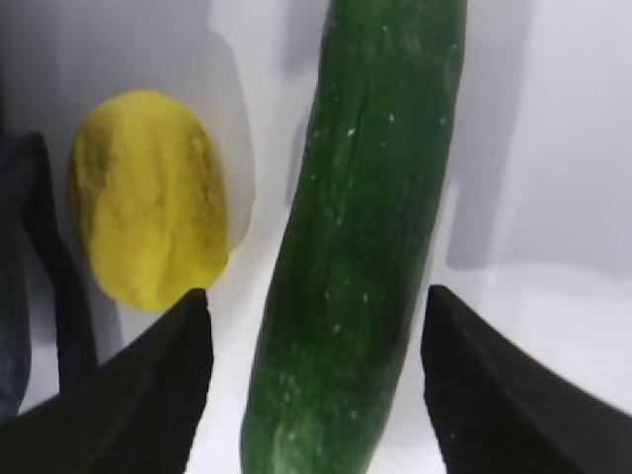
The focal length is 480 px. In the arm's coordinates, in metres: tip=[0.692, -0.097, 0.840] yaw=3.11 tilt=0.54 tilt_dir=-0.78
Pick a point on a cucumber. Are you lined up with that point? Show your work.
Cucumber: pixel (312, 375)
Where the gripper would land: (371, 281)
Gap right in the picture ≈ 0.003 m
Gap up in the picture ≈ -0.010 m
Picture right, in the arm's axes = (cos(yaw), sin(yaw)) = (cos(3.11), sin(3.11)) = (-1.000, 0.032)
Picture up, in the arm's axes = (-sin(yaw), cos(yaw)) = (-0.032, -1.000)
Move = gap right × picture right + gap up × picture up = 0.003 × (-1.000, 0.032) + (-0.010) × (-0.032, -1.000) = (-0.003, 0.010) m
New position = tip + move = (0.692, -0.097) + (-0.003, 0.010) = (0.689, -0.087) m
Length of the move = √((-0.003)² + 0.010²) = 0.010 m
Lined up (within 0.02 m)? 0.010 < 0.02, so yes
